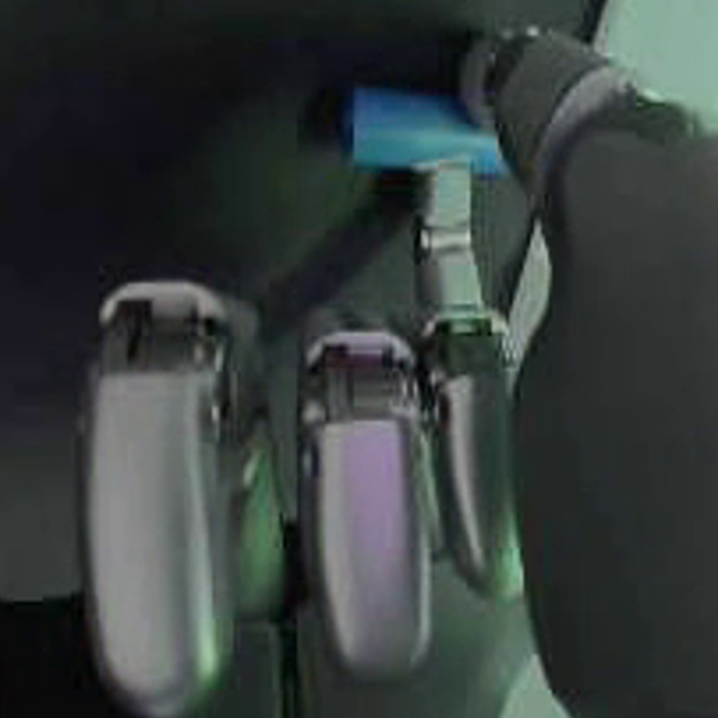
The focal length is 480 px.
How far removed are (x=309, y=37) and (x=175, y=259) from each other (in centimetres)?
6.2

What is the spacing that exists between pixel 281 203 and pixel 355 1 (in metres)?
0.048

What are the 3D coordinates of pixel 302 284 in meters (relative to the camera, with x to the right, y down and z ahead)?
(-0.018, -0.018, 0.150)

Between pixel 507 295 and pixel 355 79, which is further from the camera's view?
pixel 507 295

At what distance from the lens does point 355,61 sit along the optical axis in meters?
0.095

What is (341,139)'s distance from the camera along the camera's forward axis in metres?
0.109

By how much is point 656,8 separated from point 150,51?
0.403 feet

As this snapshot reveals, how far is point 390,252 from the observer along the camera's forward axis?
150mm

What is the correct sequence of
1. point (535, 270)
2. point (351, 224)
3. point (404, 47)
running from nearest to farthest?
point (404, 47)
point (351, 224)
point (535, 270)

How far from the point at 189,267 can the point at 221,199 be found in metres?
0.022

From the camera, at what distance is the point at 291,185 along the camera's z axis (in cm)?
11.9

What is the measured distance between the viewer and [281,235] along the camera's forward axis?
131 millimetres

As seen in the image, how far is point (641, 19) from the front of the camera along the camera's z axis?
0.316 ft

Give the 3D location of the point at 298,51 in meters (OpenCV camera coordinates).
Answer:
(-0.015, -0.049, 0.091)

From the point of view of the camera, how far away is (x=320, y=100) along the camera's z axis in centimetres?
10.1

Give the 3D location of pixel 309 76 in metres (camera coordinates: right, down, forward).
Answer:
(-0.013, -0.047, 0.096)

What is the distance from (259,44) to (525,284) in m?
0.148

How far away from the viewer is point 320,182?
12.0 centimetres

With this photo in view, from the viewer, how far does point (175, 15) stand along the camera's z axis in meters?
0.079

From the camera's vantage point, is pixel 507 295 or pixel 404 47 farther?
pixel 507 295

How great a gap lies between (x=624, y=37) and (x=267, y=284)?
11.8 centimetres

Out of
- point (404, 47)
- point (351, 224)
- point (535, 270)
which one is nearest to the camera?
point (404, 47)
